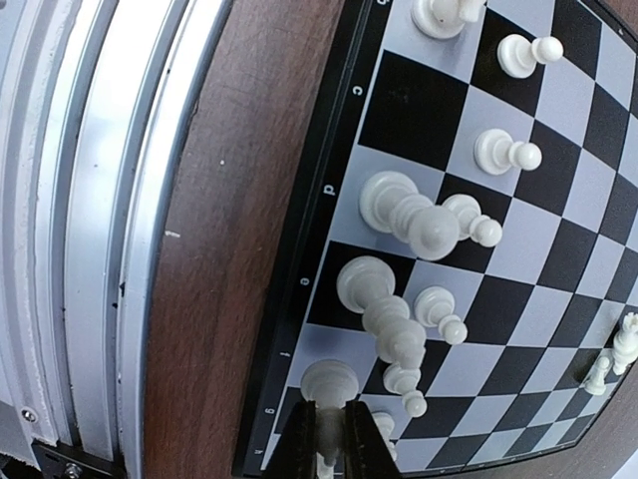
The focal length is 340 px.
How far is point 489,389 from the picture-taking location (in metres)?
0.145

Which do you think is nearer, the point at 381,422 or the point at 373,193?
the point at 373,193

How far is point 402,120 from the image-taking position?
99 millimetres

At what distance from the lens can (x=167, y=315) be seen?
128mm

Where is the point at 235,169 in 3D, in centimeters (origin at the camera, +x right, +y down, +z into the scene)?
(-3.1, -2.4, 11.4)

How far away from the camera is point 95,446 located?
14.9 centimetres

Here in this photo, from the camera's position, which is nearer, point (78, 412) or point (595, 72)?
point (595, 72)

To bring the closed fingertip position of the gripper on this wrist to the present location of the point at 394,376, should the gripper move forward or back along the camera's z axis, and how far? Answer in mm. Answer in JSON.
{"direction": "forward", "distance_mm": 32}

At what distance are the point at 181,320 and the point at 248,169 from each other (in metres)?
0.068

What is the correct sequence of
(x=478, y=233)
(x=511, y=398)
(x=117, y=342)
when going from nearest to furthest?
1. (x=478, y=233)
2. (x=117, y=342)
3. (x=511, y=398)

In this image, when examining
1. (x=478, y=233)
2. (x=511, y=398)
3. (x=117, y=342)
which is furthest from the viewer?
(x=511, y=398)

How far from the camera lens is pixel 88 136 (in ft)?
0.329

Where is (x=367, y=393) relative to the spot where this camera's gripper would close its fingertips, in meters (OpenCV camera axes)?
(0.017, 0.012, 0.040)

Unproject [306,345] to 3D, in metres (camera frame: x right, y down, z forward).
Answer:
(-0.006, 0.040, 0.120)

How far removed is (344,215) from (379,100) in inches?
1.48

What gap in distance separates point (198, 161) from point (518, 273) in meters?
0.132

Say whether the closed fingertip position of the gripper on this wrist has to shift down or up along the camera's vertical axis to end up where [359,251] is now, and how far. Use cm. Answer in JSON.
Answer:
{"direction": "up", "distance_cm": 5.0}

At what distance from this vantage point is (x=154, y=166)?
0.109 metres

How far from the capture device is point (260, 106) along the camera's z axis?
4.25 inches

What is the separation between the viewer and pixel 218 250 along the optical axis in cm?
12.2

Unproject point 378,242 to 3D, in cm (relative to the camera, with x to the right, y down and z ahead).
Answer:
(1.8, 0.2, 11.1)

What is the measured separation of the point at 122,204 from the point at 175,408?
0.104 metres

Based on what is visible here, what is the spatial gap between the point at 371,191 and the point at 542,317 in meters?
0.110

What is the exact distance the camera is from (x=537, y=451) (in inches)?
7.27

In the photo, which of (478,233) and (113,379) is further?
(113,379)

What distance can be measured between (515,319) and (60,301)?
0.205 meters

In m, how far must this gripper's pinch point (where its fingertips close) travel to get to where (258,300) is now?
0.055
